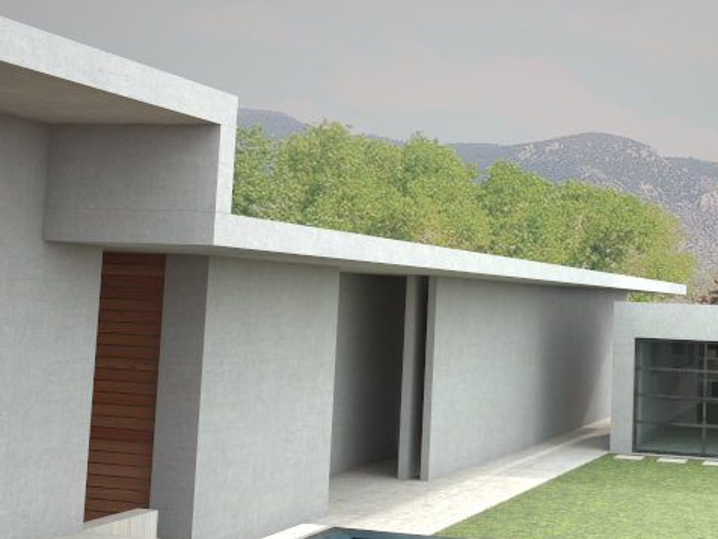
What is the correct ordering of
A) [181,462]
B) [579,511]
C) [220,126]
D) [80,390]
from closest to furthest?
[220,126], [80,390], [181,462], [579,511]

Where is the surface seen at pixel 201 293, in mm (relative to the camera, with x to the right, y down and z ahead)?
(-1526, 224, 13349)

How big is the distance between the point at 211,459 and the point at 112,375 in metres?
1.37

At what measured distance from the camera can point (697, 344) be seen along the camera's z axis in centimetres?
2436

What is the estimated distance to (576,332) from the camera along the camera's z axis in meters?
28.8

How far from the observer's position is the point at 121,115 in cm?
1003

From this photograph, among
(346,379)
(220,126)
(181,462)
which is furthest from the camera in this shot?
(346,379)

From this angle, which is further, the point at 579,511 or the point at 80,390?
the point at 579,511

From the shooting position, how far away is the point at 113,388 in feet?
45.8

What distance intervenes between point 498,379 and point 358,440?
3168mm

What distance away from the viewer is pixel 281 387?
1500 centimetres

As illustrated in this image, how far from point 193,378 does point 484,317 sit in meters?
9.62

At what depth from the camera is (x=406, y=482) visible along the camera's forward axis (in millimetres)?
19596

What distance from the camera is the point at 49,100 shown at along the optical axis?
30.8ft

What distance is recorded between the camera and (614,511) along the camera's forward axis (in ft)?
57.3

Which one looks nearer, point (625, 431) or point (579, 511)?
point (579, 511)

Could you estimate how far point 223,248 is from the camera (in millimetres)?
10962

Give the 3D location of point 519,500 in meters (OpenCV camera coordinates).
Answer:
(2.18, 3.10, 18.20)

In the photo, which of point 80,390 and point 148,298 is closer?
point 80,390

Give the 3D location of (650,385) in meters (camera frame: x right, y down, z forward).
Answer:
(5.43, 2.17, 24.68)

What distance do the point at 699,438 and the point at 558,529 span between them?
925 cm

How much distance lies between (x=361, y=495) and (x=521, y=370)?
23.4 feet

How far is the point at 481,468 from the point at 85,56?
14206mm
